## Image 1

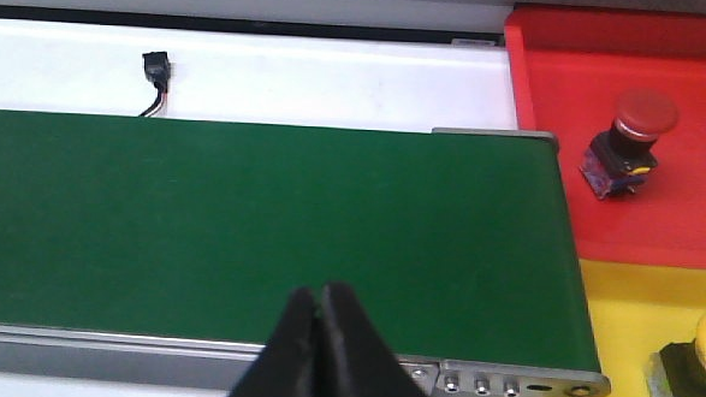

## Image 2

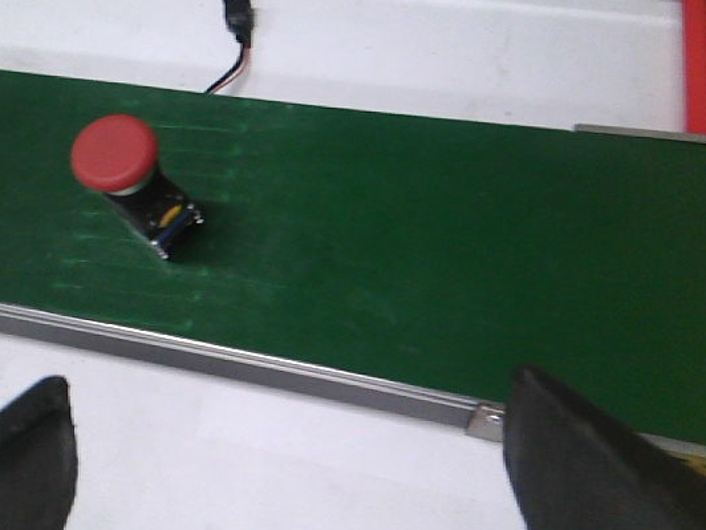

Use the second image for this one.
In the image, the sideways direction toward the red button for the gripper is left.
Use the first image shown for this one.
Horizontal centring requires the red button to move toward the left.
